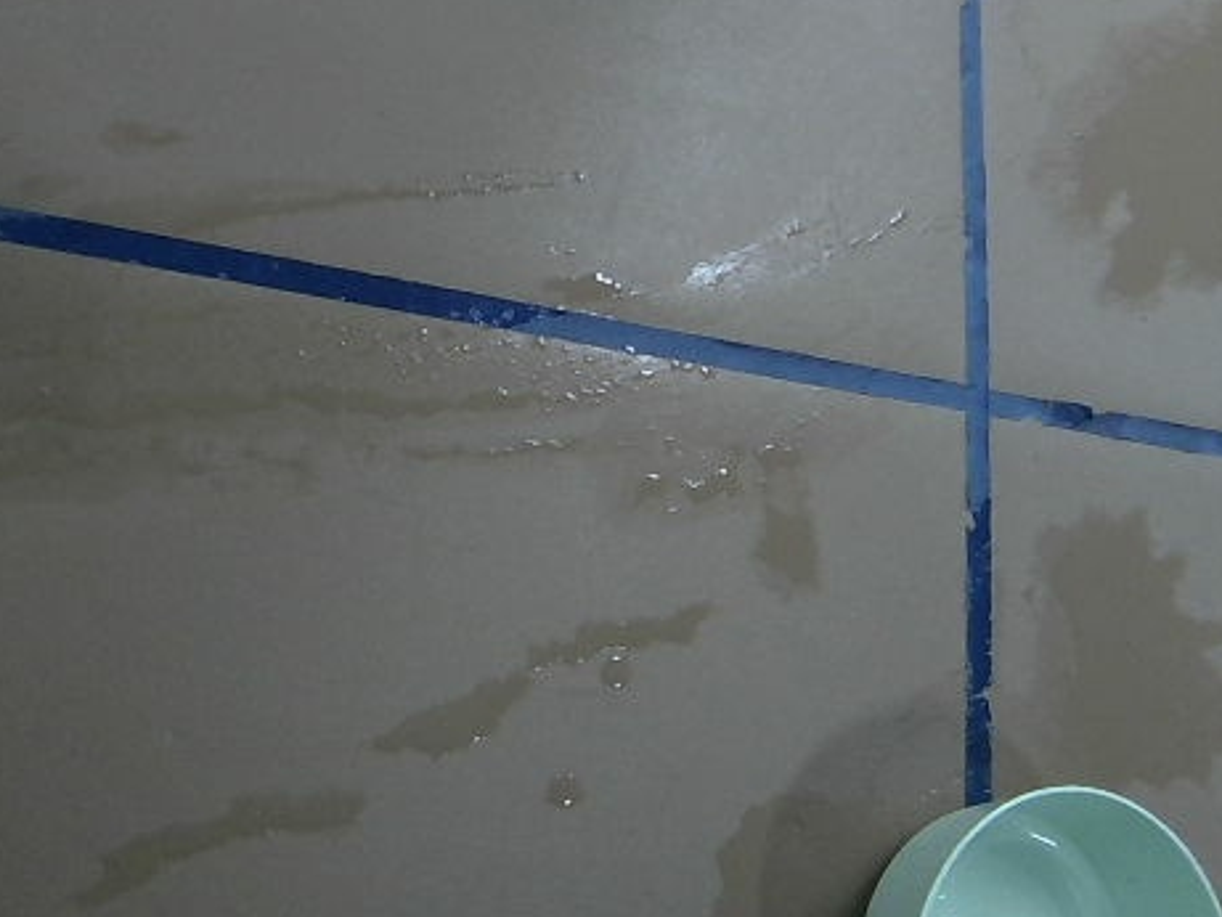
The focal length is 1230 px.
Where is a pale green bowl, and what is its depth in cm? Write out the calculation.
Location: (1056, 891)
Endpoints: (878, 882), (1210, 882)
Span in pixels = 1210 - 878 = 332 px
True span ≈ 10.2 cm
Distance = focal length × true span / span in pixels = 1230 × 10.2 / 332 = 37.8 cm
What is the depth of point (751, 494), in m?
0.41
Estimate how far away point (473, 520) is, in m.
0.37
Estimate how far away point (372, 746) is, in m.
0.35
